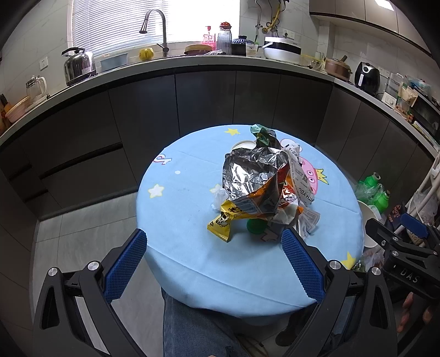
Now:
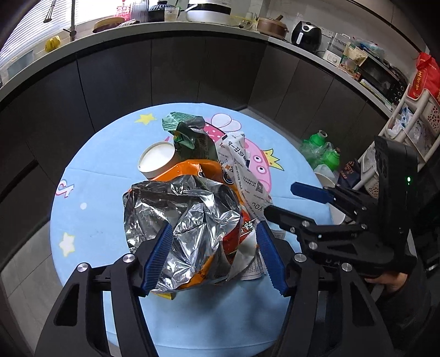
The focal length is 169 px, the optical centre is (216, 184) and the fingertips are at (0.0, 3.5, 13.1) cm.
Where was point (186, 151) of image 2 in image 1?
[262, 146]
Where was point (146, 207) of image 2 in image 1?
[236, 165]
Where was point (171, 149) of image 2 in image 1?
[253, 145]
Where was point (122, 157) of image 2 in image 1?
[212, 151]
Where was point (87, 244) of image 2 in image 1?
[174, 194]
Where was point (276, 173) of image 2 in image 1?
[322, 185]
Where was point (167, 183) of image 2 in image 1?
[251, 151]
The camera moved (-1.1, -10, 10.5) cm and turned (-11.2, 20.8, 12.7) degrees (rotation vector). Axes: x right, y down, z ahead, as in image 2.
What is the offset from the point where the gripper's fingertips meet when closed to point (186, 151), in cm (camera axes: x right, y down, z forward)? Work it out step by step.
Same point in image 1: (262, 146)
Lens distortion: too large to triangulate
Depth by eye ~ 19.1 cm
Right of the camera = (x - centre x) * depth / focal length = (186 - 216) * 19.1 / 169 = -3.4 cm
Down from the camera = (y - centre y) * depth / focal length = (151 - 184) * 19.1 / 169 = -3.7 cm
From the fingertips = (right, down, depth) - fingertips = (-3.4, -3.7, 19.1) - (0.0, 3.5, 13.1) = (-3.4, -7.2, 6.0) cm
Between the fingers? no
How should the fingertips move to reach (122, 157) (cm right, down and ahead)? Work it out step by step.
Same point in image 1: (212, 151)
Lens distortion: too large to triangulate
Depth by eye ~ 29.0 cm
Right of the camera ~ -18.2 cm
Down from the camera ~ -5.3 cm
From the fingertips = (right, down, depth) - fingertips = (-18.2, -5.3, 29.0) - (0.0, 3.5, 13.1) = (-18.2, -8.8, 15.9) cm
Between the fingers? no
